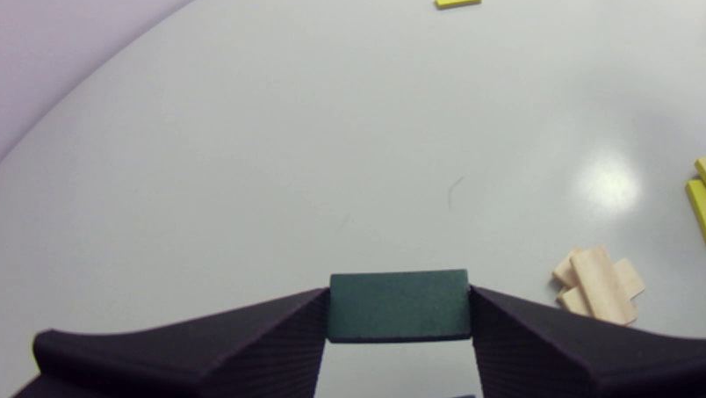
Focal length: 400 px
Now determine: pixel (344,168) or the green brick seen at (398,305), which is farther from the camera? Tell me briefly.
Pixel (344,168) is the farther one.
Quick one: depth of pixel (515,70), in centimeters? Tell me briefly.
Its depth is about 26.6 centimeters.
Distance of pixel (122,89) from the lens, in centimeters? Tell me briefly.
Roughly 43.0 centimeters from the viewpoint.
